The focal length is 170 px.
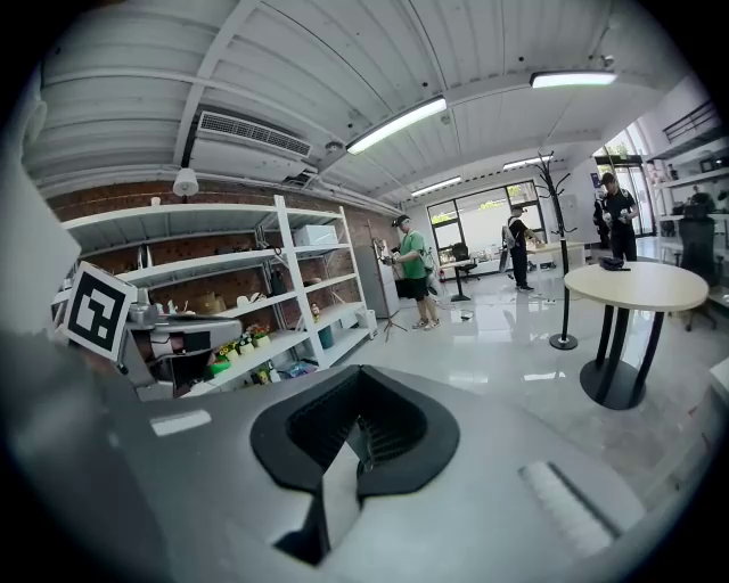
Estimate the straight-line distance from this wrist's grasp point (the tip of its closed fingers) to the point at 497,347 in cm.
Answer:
195.4

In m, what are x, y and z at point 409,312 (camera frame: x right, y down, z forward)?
(0.888, 0.438, 3.267)

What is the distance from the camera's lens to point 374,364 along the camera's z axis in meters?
1.82

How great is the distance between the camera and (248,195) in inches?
70.56

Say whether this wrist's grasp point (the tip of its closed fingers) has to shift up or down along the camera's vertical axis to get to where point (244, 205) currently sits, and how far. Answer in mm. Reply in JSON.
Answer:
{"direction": "up", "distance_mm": 768}

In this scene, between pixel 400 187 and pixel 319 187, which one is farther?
pixel 400 187

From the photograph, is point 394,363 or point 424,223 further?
point 424,223

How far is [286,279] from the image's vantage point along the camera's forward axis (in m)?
2.10

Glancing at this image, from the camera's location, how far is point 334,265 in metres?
2.98

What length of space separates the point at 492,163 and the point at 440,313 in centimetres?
388.8

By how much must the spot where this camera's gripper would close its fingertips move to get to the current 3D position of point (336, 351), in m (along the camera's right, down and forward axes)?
(-0.319, 0.680, 1.871)

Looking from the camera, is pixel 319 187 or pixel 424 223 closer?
pixel 319 187

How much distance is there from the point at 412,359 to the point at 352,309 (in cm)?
95.7

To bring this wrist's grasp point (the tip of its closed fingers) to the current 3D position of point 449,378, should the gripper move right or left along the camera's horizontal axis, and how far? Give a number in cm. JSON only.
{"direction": "right", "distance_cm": 72.9}

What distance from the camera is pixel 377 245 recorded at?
7.534 ft

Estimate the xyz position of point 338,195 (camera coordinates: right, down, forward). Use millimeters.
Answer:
(-451, -1717, 2862)

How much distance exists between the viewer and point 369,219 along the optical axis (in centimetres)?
422.3

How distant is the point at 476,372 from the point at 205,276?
2.67 metres

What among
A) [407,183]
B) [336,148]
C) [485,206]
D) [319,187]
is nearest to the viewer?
[336,148]

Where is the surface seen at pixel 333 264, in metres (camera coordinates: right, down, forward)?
(-0.535, -0.444, 2.954)

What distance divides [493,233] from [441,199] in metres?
1.86

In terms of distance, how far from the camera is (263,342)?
1.44 metres

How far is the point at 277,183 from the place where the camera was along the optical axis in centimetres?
195.8

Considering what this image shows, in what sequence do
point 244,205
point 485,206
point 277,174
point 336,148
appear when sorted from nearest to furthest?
1. point 244,205
2. point 336,148
3. point 277,174
4. point 485,206

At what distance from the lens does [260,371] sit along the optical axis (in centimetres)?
135.8

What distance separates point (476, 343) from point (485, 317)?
29.26 inches

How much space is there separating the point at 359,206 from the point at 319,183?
4.826 feet
